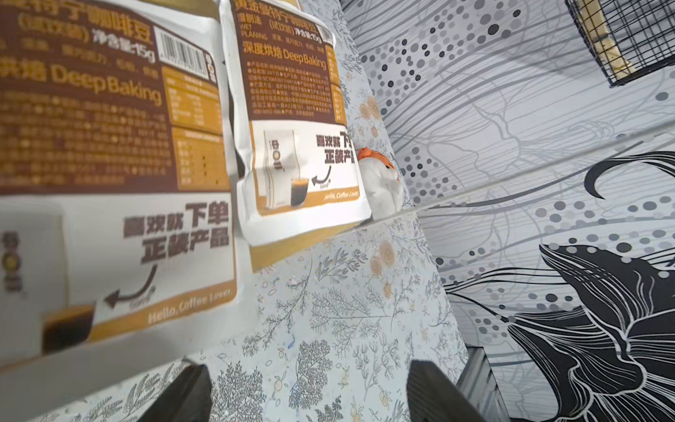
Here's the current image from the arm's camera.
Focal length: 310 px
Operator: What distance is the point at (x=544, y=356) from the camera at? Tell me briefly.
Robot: Maybe 63.5 cm.
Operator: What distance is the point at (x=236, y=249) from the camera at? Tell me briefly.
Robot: Maybe 12.9 cm.
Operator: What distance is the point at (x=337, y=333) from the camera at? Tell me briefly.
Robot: Maybe 39.4 cm.
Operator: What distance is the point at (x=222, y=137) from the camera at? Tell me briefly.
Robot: Maybe 11.9 cm.
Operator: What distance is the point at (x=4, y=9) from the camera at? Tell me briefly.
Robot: Maybe 7.0 cm.
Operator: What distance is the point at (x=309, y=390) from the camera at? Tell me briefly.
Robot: Maybe 34.2 cm.
